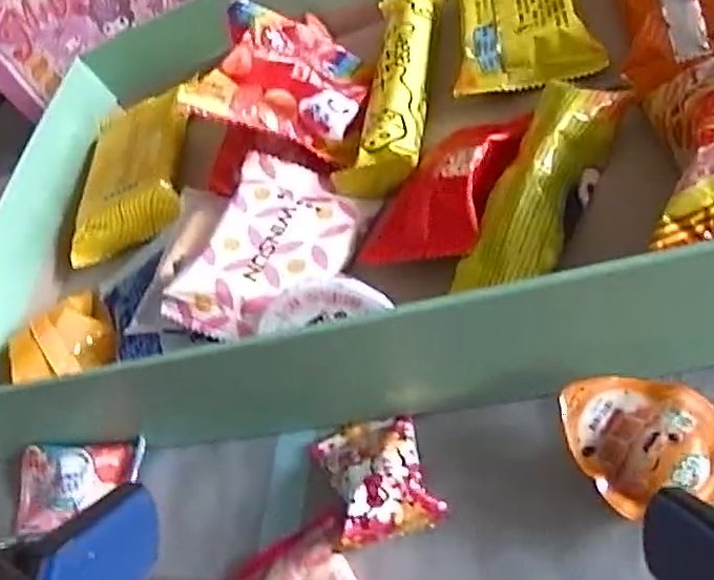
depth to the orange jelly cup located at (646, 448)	194mm.
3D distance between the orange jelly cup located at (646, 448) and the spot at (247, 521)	141mm.
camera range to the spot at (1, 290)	372mm.
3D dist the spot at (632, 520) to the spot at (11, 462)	285mm.
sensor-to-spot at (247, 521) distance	264mm.
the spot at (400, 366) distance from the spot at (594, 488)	67mm.
